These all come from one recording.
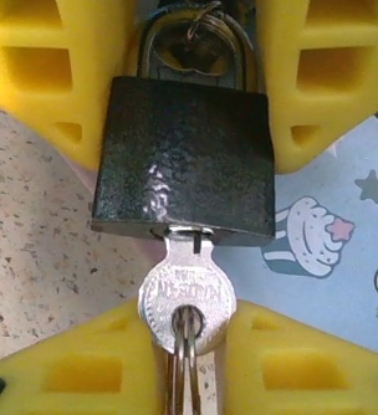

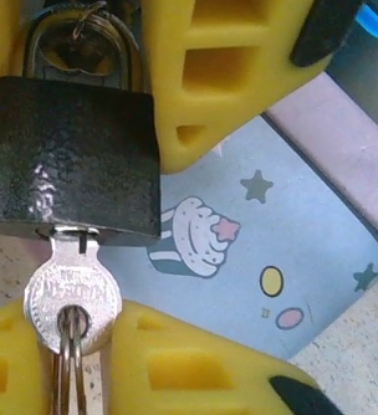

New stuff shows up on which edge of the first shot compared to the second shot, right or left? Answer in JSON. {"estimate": "left"}
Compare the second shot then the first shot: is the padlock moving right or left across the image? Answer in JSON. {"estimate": "right"}
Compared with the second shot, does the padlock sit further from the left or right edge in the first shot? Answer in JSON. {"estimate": "left"}
